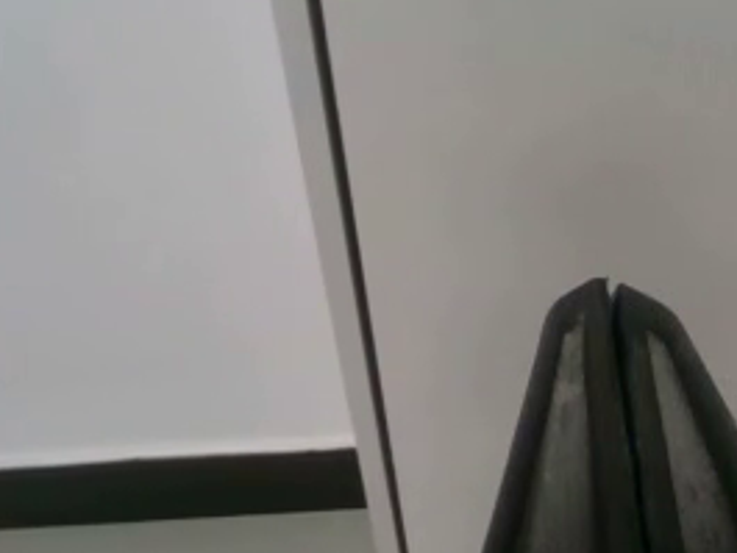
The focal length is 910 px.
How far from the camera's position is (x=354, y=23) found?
0.690ft

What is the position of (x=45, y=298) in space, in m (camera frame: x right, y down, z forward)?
(-0.197, 0.016, 0.615)

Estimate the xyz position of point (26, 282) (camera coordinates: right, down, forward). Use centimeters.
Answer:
(-20.6, 0.6, 60.8)

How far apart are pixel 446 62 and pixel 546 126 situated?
2.9 cm

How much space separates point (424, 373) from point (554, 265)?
0.054 meters

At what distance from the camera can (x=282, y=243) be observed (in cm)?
57.2

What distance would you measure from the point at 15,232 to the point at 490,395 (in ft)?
1.305

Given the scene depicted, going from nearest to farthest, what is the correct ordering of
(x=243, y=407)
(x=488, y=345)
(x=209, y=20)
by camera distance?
(x=488, y=345), (x=209, y=20), (x=243, y=407)

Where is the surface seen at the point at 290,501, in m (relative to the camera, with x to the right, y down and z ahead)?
(-0.057, 0.172, 0.701)

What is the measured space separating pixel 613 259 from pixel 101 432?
0.522 meters

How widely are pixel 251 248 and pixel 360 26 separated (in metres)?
0.375

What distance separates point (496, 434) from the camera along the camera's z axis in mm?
286

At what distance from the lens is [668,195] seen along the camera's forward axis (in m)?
0.233

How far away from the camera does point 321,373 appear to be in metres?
0.632

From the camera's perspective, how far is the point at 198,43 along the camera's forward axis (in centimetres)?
50.2

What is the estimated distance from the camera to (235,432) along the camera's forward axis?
2.211 ft

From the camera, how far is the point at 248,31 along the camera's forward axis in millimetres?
495

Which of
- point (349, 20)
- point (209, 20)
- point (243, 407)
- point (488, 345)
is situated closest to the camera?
point (349, 20)

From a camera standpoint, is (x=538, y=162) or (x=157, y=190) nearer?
(x=538, y=162)

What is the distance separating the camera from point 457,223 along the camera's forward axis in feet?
0.782

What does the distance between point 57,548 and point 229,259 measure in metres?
0.294

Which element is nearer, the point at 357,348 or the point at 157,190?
the point at 357,348

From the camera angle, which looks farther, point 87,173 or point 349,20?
point 87,173
